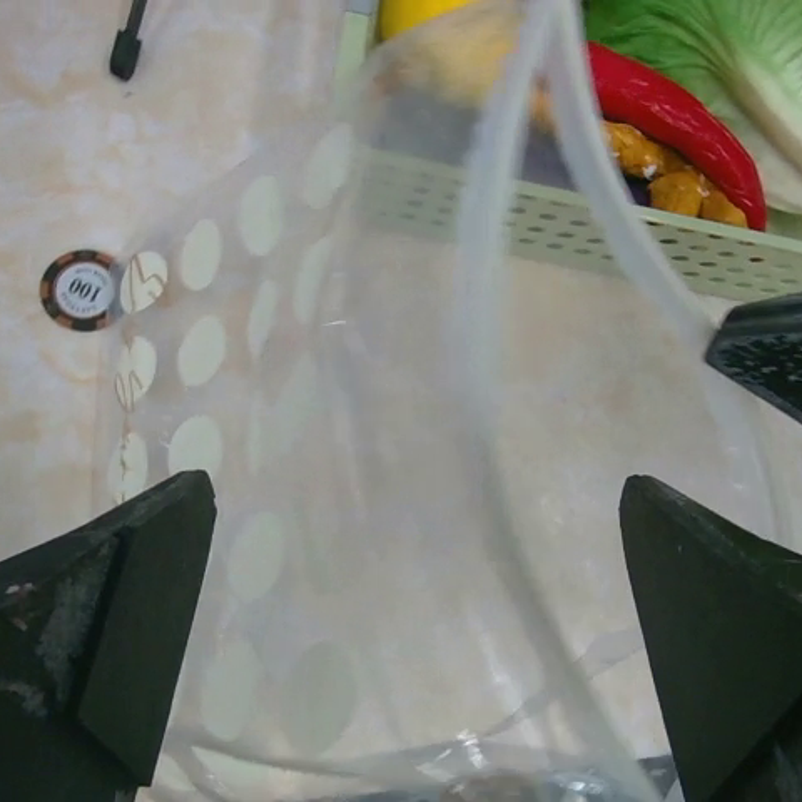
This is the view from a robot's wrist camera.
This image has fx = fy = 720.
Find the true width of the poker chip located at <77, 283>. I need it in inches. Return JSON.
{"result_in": 1.3}

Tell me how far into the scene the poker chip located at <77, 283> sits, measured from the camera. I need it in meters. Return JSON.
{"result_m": 0.338}

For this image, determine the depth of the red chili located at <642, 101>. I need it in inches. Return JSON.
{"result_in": 13.6}

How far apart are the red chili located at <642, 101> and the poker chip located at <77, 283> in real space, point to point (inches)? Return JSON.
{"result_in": 11.1}

